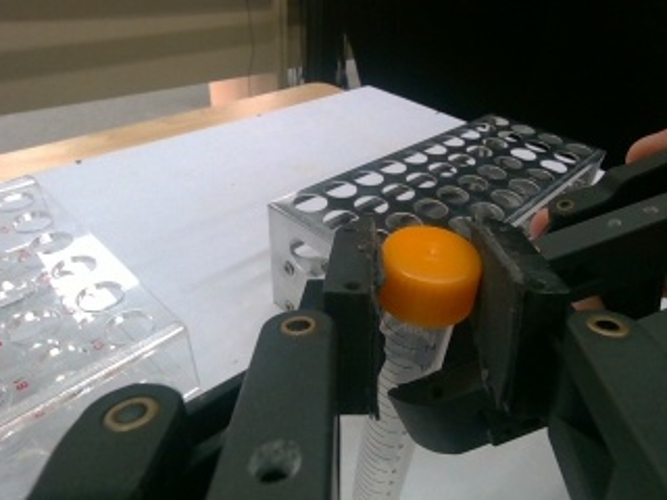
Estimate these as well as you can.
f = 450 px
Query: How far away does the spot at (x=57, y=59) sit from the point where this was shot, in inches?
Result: 55
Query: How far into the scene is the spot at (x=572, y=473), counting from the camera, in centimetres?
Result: 7
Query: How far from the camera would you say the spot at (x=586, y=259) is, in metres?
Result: 0.12
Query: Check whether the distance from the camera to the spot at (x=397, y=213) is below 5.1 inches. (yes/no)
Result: No
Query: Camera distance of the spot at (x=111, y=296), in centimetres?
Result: 19
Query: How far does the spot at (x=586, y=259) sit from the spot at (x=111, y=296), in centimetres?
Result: 18
